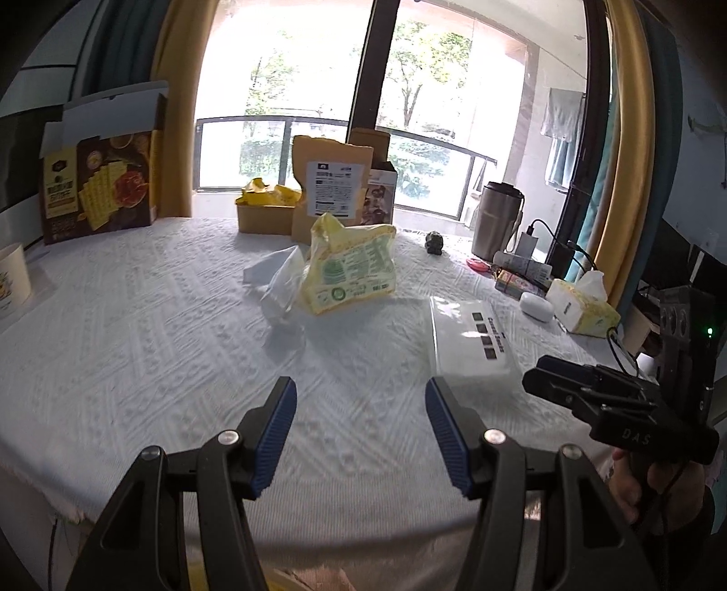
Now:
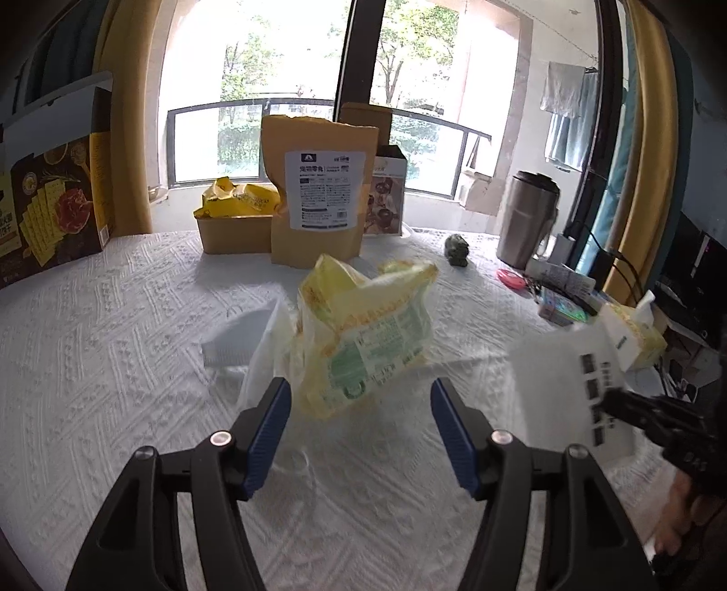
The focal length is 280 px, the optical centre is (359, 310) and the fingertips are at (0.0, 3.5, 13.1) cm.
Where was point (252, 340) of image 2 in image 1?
[278, 265]
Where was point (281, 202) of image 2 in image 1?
[302, 197]
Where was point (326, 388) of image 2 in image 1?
[320, 287]
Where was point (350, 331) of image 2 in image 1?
[338, 254]
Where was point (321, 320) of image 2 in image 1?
[321, 241]
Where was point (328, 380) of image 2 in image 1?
[321, 278]
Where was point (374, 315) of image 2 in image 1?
[352, 244]
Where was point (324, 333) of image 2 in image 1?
[321, 246]
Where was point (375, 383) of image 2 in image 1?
[352, 294]
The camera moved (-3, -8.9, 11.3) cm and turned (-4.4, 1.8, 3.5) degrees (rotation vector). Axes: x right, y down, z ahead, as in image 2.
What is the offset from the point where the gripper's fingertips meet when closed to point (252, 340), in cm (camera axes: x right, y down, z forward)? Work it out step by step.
In image 1: (278, 265)
Lens distortion: small
Without the rotation = (278, 265) rotated by (4.4, -1.8, -3.5) degrees = (264, 248)
Disparity in y = 248 - 340 = -92 px
Pixels from centre = 248 - 310 = -62 px
Depth = (focal length * move down - pixels from centre * move ahead) / disparity = (280 * (-8.9) - (-62) * 11.3) / (-92) = (-2492 - (-700.6)) / (-92) = -1791.4 / (-92) = 19.5 cm
Right of the camera ~ -7.8 cm
Down from the camera ~ 2.2 cm
Offset = (right, down, depth) - fingertips = (-7.8, 2.2, 19.5) - (0.0, 3.5, 13.1) = (-7.8, -1.3, 6.4) cm
Between the fingers? no
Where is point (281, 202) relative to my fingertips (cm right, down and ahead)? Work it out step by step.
In image 1: (302, 197)
Lens distortion: too large to triangulate
Estimated depth ~ 29.9 cm
Right of the camera ~ -9.0 cm
Down from the camera ~ -12.5 cm
Offset = (right, down, depth) - fingertips = (-9.0, -12.5, 29.9) - (0.0, 3.5, 13.1) = (-9.0, -16.0, 16.8) cm
Between the fingers? no
